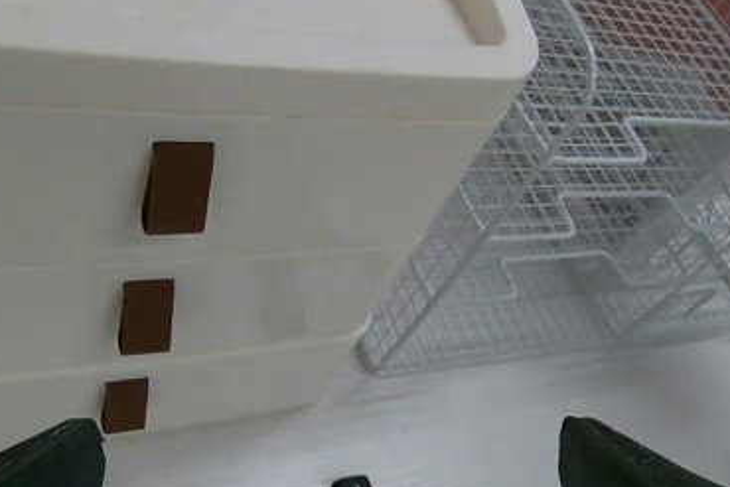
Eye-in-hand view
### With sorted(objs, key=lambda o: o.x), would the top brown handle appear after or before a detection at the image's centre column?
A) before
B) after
A

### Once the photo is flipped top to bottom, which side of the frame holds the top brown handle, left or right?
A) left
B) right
A

